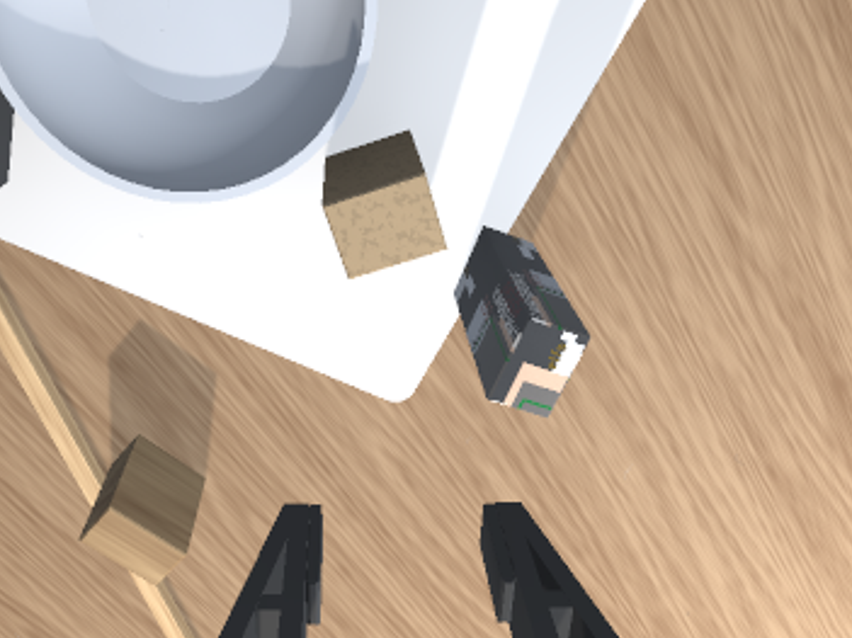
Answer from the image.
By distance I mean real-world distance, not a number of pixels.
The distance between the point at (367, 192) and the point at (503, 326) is 7 centimeters.
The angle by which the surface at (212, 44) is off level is 0 deg.
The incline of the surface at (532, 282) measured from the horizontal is 90 deg.
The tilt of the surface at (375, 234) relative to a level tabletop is 0 deg.
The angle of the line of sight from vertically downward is 25 deg.
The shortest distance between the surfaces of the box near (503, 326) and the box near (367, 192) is 3 centimeters.
